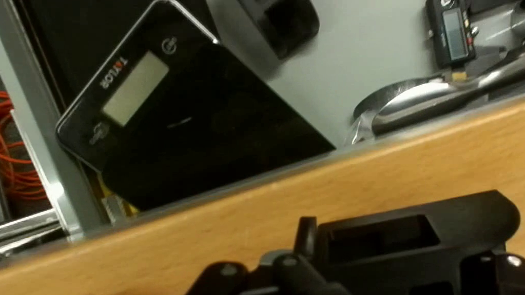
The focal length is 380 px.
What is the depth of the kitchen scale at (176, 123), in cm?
31.6
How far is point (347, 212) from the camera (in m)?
0.21
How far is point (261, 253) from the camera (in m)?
0.21
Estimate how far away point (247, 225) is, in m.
0.21
